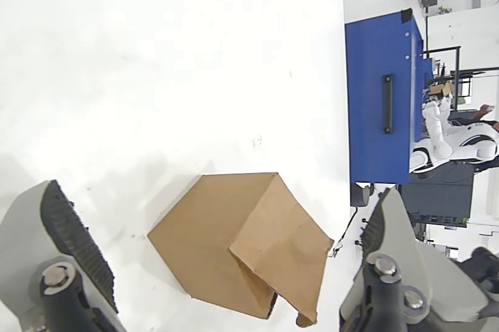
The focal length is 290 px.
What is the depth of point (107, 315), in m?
0.076
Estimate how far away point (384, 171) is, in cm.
70.6
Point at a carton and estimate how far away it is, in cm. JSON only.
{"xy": [227, 244], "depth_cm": 18.2}
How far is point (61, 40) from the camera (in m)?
0.164
